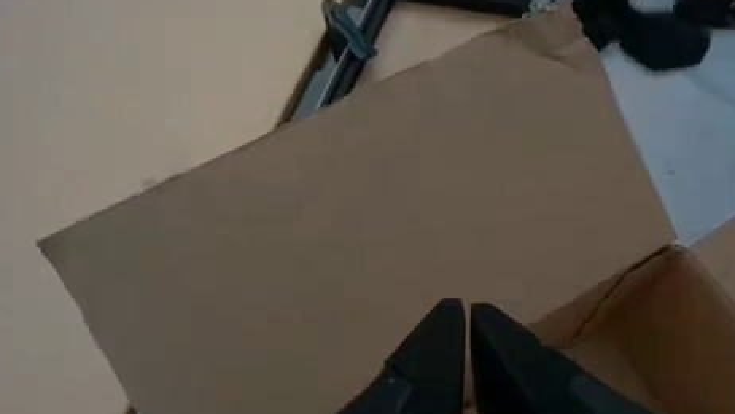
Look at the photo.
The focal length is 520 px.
<question>Which sits closer to the camera, pixel (x=295, y=88) or pixel (x=42, y=46), in this frame?</question>
<answer>Pixel (x=295, y=88)</answer>
<question>Of pixel (x=199, y=298) and pixel (x=107, y=104), which is a longer way from the camera?</question>
<answer>Pixel (x=107, y=104)</answer>
<question>Estimate the real-world distance between pixel (x=295, y=88) and pixel (x=142, y=97). Give it in cm.</question>
<answer>18.9 centimeters</answer>
<question>Camera-to-pixel (x=142, y=97) range, in cm?</question>
<answer>66.2 centimeters</answer>
<question>Checking: how far is pixel (x=199, y=298) from pixel (x=42, y=46), in cm?</question>
<answer>64.8 centimeters</answer>
<question>Depth of pixel (x=83, y=161) from the viewer, in cm?</question>
<answer>62.3 centimeters</answer>
<question>Distance of pixel (x=107, y=104) relative to pixel (x=460, y=16), in cm?</question>
<answer>44.5 centimeters</answer>
